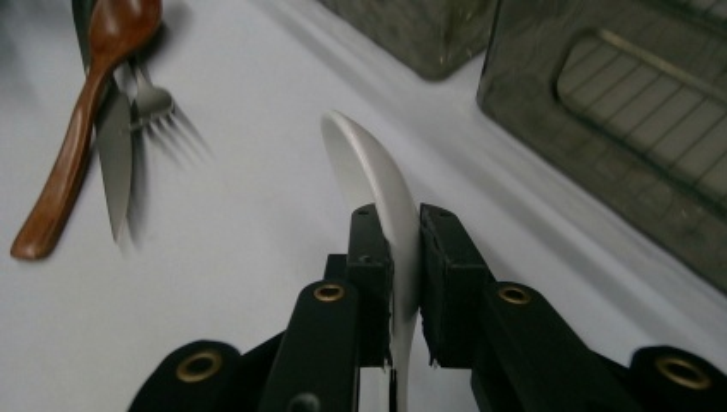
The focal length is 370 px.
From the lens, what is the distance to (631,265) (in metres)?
0.138

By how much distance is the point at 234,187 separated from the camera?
0.176 m

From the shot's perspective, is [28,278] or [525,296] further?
[28,278]

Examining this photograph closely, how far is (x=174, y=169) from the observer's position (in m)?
0.186

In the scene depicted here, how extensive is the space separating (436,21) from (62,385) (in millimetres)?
212

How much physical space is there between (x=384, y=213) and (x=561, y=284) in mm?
87

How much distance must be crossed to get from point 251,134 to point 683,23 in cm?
16.8

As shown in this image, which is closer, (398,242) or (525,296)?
(525,296)

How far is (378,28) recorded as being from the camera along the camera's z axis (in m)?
0.195

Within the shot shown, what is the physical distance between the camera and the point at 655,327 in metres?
0.128

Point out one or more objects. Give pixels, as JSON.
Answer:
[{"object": "white spoon", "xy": [369, 184]}]

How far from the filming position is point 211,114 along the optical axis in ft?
0.658

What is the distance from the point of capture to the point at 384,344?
0.076 meters

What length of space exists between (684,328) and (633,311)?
1.6 cm

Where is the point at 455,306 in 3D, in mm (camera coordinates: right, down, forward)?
(18, 19, 73)

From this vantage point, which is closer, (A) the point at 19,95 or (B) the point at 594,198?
(B) the point at 594,198

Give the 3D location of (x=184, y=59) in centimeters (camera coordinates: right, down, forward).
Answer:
(-10.8, -9.0, 22.5)

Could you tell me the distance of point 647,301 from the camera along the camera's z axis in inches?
5.20
